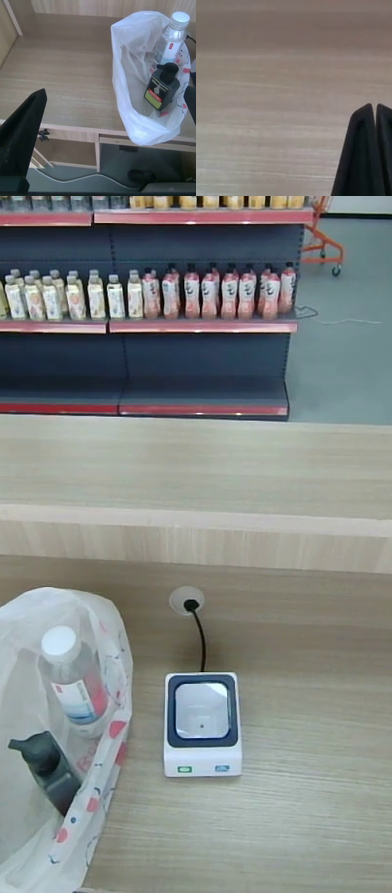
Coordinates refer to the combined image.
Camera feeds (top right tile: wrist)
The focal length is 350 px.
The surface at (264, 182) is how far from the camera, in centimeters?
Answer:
43.5 centimeters
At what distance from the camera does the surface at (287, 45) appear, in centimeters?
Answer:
56.6 centimeters
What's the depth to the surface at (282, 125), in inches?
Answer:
18.9 inches
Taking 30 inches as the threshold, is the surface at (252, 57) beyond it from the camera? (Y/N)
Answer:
N
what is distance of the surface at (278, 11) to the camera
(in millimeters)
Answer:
615 millimeters
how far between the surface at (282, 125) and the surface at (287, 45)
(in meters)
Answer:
0.146 meters
